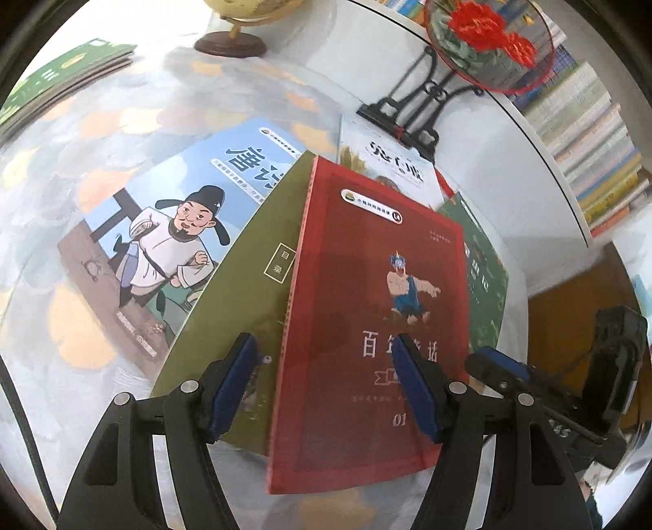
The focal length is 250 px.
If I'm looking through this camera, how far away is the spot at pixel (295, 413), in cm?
11 cm
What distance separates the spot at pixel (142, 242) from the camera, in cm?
12 cm
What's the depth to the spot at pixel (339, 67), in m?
0.33 m
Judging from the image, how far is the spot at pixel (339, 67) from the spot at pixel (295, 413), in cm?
48 cm
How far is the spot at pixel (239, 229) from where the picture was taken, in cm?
15 cm
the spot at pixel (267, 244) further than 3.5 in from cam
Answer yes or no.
yes
